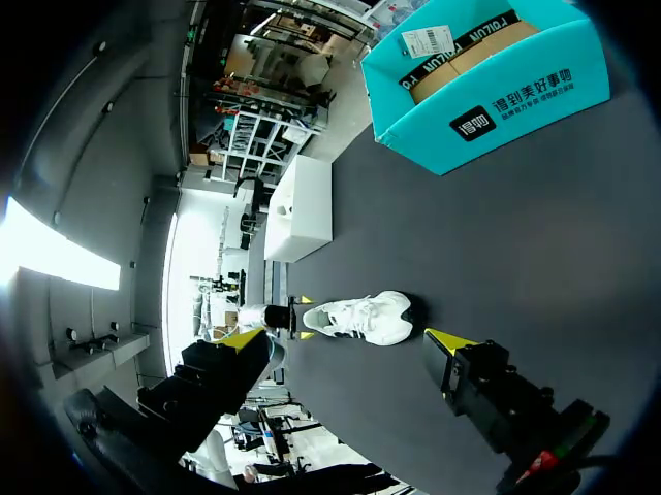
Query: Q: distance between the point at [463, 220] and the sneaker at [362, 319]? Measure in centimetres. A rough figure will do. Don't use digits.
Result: twenty-five centimetres
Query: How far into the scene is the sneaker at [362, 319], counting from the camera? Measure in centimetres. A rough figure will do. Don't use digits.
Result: thirty-nine centimetres
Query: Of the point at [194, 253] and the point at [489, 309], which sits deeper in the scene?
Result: the point at [194, 253]
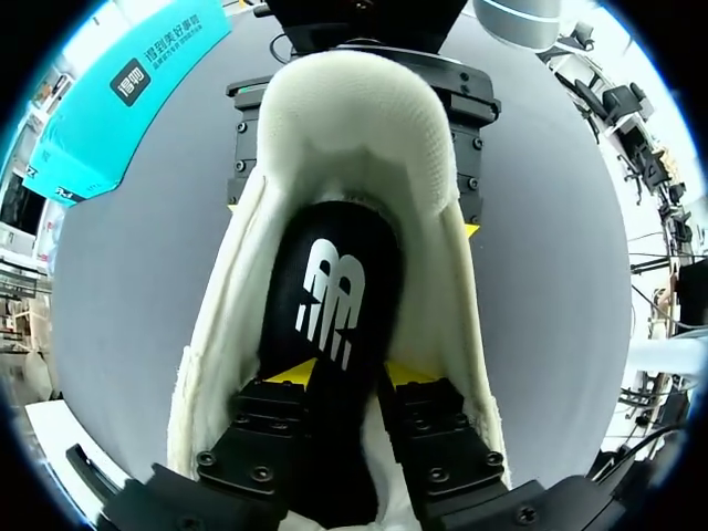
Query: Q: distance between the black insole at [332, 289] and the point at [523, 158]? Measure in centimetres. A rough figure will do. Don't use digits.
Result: twenty-two centimetres
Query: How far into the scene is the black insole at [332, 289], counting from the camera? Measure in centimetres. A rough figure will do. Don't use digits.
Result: ten centimetres
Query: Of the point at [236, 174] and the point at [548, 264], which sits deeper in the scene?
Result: the point at [548, 264]
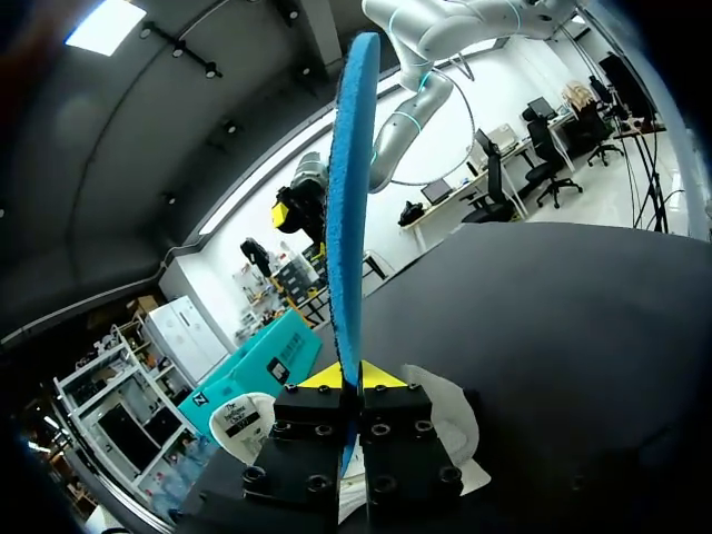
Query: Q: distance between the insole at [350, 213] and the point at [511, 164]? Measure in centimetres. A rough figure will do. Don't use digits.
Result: three hundred ninety-five centimetres
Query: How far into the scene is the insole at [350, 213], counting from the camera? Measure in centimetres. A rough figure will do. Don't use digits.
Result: seven centimetres
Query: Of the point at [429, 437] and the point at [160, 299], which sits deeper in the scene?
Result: the point at [160, 299]
